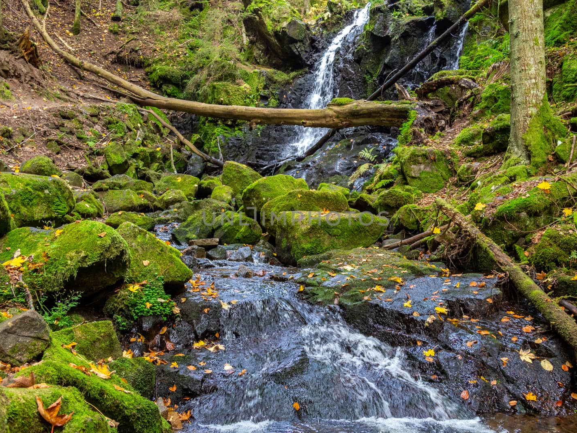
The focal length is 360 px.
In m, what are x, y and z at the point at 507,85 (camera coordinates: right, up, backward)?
(5.93, 3.54, -9.69)

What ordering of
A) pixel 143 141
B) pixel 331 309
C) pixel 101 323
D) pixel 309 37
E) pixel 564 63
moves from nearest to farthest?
pixel 101 323 < pixel 331 309 < pixel 564 63 < pixel 143 141 < pixel 309 37

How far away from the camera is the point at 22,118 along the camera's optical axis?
11.1 m

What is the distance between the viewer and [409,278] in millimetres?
5597

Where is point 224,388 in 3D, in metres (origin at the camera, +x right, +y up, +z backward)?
(-0.69, -1.85, -3.92)

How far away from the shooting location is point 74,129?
12.4 meters

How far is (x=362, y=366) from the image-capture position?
14.0 ft

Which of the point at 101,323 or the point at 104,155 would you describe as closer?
the point at 101,323

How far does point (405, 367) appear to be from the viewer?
4172mm

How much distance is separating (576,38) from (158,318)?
35.2 feet

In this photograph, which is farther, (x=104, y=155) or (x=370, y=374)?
(x=104, y=155)

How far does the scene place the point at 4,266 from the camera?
13.5 ft

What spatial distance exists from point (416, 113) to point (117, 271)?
10134 mm

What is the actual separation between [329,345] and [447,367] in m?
1.39

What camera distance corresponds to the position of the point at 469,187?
7.84m

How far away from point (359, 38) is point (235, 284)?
58.3ft

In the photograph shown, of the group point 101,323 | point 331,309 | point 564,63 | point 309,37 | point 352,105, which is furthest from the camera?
point 309,37

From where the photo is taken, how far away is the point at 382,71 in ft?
58.4

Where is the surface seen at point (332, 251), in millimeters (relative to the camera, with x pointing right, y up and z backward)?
(877, -696, -7228)

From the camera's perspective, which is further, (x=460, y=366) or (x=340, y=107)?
(x=340, y=107)

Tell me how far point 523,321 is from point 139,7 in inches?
1032

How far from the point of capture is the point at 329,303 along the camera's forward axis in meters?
5.28

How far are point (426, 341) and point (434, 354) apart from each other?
0.72ft
